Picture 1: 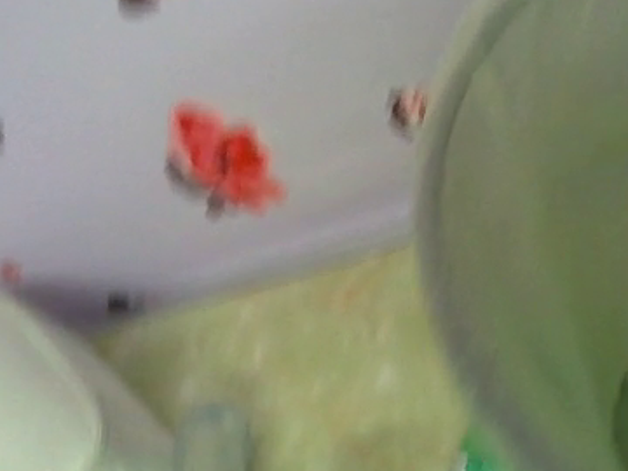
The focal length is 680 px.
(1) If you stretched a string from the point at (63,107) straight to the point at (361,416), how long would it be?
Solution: 30.7 centimetres
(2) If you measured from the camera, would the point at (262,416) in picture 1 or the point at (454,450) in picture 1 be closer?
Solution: the point at (454,450) in picture 1
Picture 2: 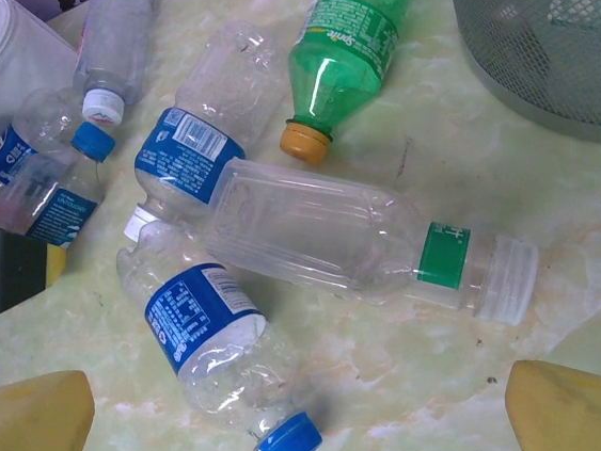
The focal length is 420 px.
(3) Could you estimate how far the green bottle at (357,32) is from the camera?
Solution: 24.1 centimetres
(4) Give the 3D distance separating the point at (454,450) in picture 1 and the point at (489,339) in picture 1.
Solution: 29.8 centimetres
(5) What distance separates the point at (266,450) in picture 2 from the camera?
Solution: 19.8 centimetres
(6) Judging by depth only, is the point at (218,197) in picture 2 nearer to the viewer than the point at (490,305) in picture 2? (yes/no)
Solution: no
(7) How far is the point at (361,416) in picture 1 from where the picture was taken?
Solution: 49.2 centimetres
